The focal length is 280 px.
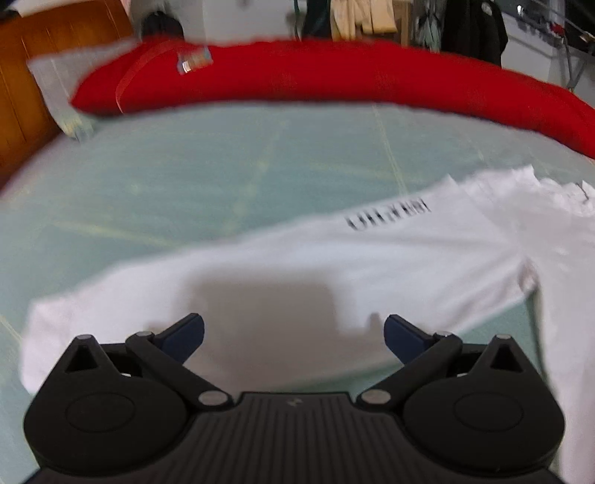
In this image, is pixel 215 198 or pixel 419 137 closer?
pixel 215 198

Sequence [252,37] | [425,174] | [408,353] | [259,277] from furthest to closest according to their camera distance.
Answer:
[252,37], [425,174], [259,277], [408,353]

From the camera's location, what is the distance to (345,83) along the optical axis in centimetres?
44.6

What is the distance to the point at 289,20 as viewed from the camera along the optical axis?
5.075 feet

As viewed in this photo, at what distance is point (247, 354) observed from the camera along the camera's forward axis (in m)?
0.14

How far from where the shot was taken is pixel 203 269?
0.612ft

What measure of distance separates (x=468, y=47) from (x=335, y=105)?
3.948 ft

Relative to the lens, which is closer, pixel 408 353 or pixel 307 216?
pixel 408 353

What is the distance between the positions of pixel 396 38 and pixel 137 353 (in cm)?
181.7

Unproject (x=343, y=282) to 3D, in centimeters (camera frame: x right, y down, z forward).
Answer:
(3.1, 1.9, 17.5)

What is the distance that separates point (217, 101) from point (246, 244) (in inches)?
17.65

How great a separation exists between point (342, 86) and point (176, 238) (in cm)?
42.4

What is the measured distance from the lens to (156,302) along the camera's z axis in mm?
166

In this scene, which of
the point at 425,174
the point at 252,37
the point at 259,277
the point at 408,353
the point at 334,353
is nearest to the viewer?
the point at 408,353

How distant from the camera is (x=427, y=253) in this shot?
18.9cm

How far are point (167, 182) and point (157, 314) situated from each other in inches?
6.99

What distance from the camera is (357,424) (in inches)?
1.99

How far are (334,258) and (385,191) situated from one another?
0.11m

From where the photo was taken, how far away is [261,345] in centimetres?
14.7

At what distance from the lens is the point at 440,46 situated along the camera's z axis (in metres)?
1.19

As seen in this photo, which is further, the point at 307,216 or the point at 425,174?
the point at 425,174

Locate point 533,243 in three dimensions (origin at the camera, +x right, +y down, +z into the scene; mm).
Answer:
(222, -8, 187)

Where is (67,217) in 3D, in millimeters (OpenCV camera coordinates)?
(-275, -42, 253)
